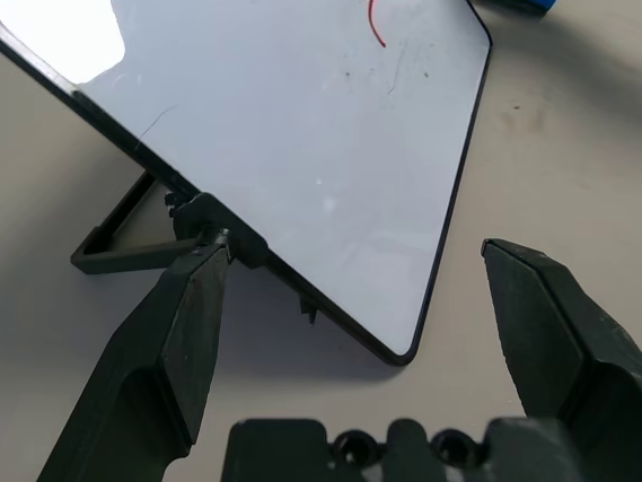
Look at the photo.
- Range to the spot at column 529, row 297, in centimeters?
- About 9.5 centimeters from the camera.
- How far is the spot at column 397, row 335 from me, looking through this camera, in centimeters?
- The spot at column 397, row 335 sits about 20.3 centimeters away.
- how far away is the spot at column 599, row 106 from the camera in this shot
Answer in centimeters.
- Maybe 32.8 centimeters.
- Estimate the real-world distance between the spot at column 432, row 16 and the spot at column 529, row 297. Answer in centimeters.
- 26.4 centimeters
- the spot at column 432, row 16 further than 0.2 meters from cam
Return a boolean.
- True
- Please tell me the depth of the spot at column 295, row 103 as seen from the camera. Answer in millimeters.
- It's roughly 190 millimeters from the lens.
